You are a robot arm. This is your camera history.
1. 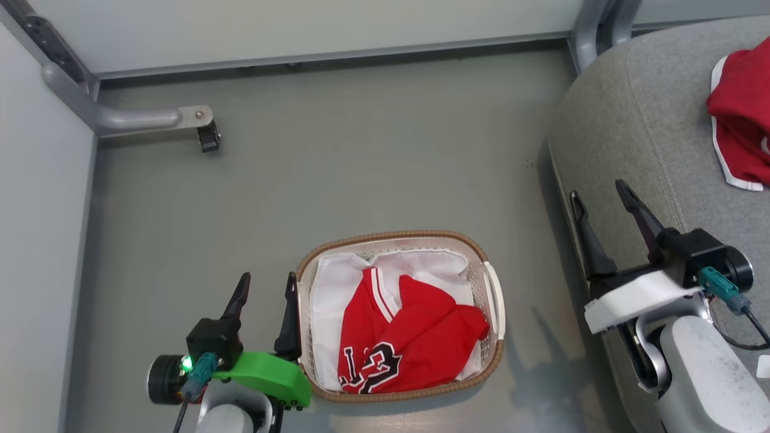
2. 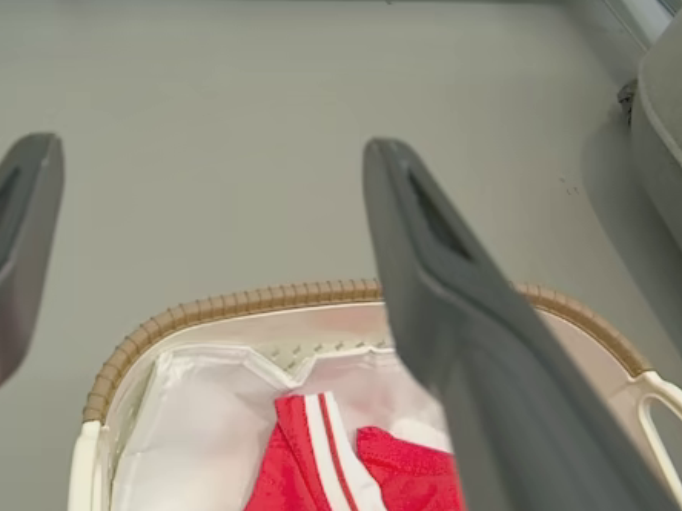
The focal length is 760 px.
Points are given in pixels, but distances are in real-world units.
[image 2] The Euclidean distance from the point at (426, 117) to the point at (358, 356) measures 33.9 cm.
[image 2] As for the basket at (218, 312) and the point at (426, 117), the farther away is the point at (426, 117).
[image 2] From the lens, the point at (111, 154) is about 61.0 cm away.
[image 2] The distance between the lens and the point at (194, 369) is 40.1 cm.
